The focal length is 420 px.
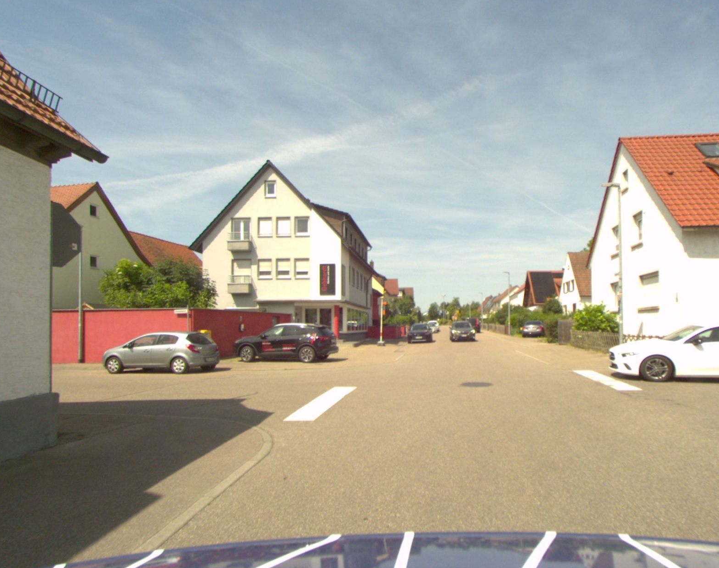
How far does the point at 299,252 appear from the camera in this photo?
1123 inches

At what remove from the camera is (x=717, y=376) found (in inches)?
324

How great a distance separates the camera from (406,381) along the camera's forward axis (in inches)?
448

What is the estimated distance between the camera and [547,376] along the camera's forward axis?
11.4 m

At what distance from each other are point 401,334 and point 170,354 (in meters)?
29.2

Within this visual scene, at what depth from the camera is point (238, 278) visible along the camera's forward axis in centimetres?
2895

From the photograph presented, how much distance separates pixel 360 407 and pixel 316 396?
5.66ft

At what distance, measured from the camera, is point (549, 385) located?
9774 millimetres

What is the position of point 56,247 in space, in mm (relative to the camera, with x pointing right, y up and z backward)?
(-4165, 471, -6518)

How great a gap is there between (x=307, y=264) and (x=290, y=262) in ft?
3.95

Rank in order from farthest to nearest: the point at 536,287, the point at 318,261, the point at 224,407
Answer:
the point at 536,287
the point at 318,261
the point at 224,407

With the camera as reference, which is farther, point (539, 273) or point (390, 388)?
point (539, 273)

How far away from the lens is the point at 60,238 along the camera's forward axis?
653 centimetres

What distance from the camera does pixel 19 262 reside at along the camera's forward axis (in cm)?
538

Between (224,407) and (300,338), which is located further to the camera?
(300,338)

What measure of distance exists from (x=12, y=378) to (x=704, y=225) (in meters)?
17.5

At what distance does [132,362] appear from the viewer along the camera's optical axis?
15110 mm

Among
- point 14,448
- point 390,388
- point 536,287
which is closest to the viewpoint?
point 14,448

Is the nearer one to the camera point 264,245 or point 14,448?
point 14,448

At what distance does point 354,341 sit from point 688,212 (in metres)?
20.8

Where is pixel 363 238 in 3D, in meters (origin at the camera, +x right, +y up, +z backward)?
(0.68, 3.93, -37.76)

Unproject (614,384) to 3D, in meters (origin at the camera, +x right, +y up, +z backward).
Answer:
(6.33, -2.46, -9.43)

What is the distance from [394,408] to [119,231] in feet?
88.9
